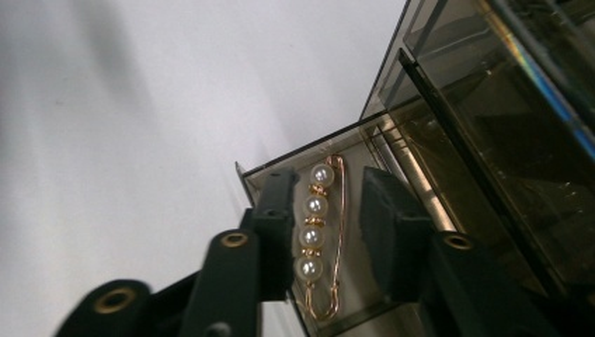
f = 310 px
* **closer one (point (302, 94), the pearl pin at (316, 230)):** The pearl pin at (316, 230).
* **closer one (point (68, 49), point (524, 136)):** Point (524, 136).
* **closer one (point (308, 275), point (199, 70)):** Point (308, 275).
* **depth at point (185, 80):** 0.176 meters.
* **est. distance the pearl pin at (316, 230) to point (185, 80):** 0.114 meters.
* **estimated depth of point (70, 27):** 0.189 meters.
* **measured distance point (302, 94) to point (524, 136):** 0.117 meters.
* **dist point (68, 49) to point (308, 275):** 0.194 meters.
